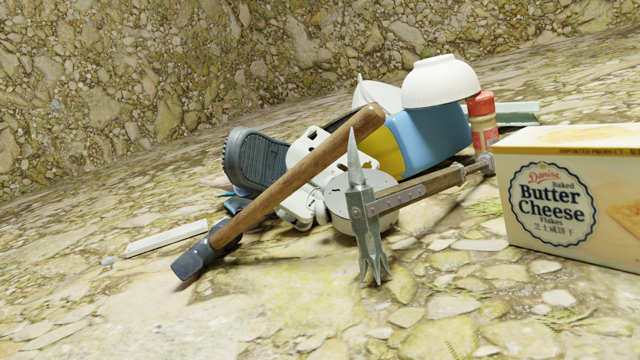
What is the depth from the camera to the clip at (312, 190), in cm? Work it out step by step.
Opposite edges: (368, 155), (298, 230)
True size across the line of sight ≈ 14.9 cm
Apparent size = √((368 − 298)² + (230 − 155)²) = 103 px
Focal length ≈ 460 px
Depth = focal length × true size ÷ apparent size = 460 × 14.9 ÷ 103 = 66.5 cm
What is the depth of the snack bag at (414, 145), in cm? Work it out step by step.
Opposite edges: (358, 149), (458, 101)
True size across the line of sight ≈ 19.2 cm
Apparent size = √((458 − 358)² + (149 − 101)²) = 111 px
Depth = focal length × true size ÷ apparent size = 460 × 19.2 ÷ 111 = 79.6 cm
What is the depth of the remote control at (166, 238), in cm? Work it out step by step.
Opposite edges: (123, 252), (207, 223)
True size across the line of sight ≈ 14.8 cm
Apparent size = √((207 − 123)² + (252 − 223)²) = 89 px
Depth = focal length × true size ÷ apparent size = 460 × 14.8 ÷ 89 = 76.5 cm
